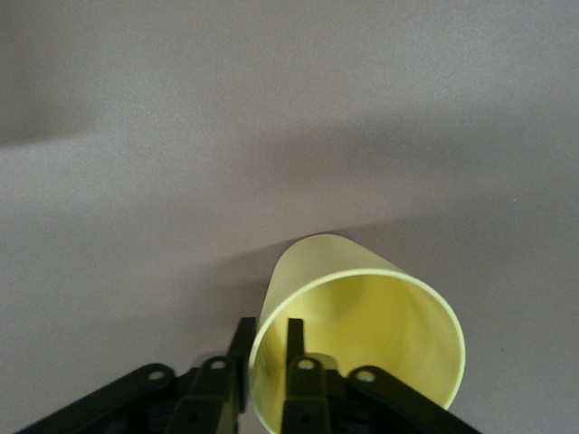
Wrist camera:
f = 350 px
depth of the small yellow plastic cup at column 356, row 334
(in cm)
The distance from the camera to the small yellow plastic cup at column 356, row 334 is 18.8 centimeters.
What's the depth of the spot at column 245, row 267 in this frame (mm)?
Looking through the camera, the spot at column 245, row 267 is about 198 millimeters away.
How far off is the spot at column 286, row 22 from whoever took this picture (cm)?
The z-distance from the camera to the spot at column 286, row 22 is 17.0 centimeters.
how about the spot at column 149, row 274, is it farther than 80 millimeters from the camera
yes
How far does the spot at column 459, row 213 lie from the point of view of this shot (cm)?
The spot at column 459, row 213 appears at a camera distance of 19.9 centimeters.
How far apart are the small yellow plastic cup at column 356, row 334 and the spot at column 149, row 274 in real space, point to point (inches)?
From the small yellow plastic cup at column 356, row 334 to the spot at column 149, row 274 it is 4.7 inches.
